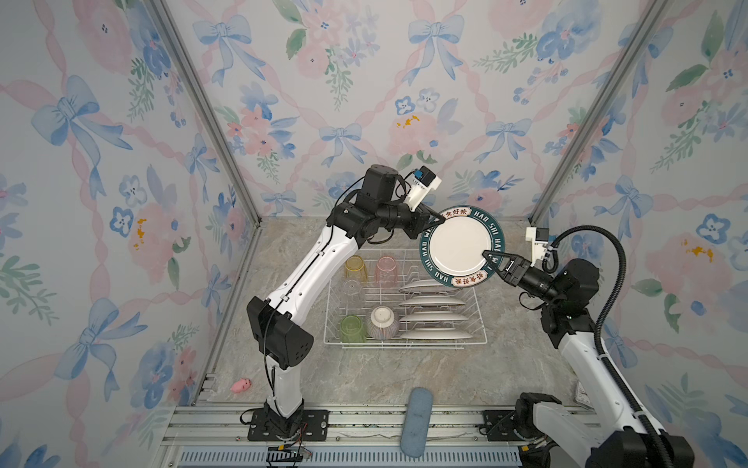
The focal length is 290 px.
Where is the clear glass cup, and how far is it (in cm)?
(351, 292), 86.4 cm
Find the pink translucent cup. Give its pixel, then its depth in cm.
(385, 277), 95.9 cm
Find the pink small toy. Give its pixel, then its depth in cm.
(241, 383), 81.0 cm
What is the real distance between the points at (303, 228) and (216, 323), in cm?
46.5
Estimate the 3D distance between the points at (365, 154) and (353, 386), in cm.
75.6
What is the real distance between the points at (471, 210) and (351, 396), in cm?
58.9
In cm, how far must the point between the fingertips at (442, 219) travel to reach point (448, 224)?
2.1
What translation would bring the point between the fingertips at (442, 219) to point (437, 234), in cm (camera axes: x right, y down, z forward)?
-1.1, 3.7, 0.0
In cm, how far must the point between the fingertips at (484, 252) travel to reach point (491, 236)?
4.1
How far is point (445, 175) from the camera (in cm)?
111.3
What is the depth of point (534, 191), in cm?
116.0
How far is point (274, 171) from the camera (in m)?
1.09
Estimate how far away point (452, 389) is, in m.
0.82
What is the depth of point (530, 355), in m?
0.88
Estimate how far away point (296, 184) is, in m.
1.14
